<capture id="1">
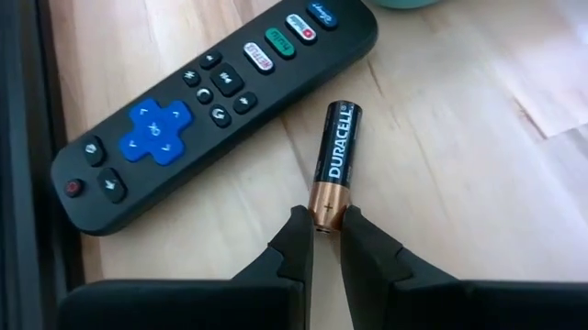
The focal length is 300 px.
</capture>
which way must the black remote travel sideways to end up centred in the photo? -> Right
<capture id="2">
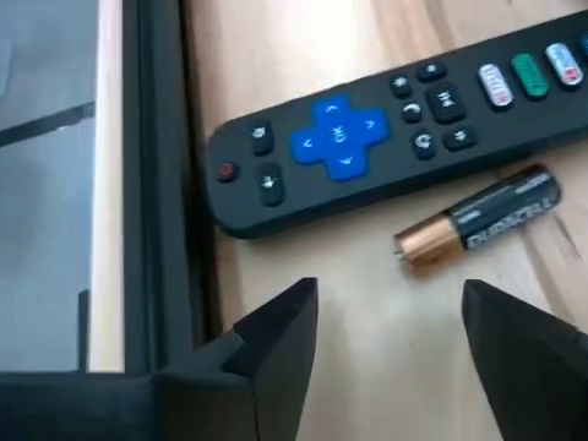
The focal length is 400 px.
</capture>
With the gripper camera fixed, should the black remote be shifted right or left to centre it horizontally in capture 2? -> Left
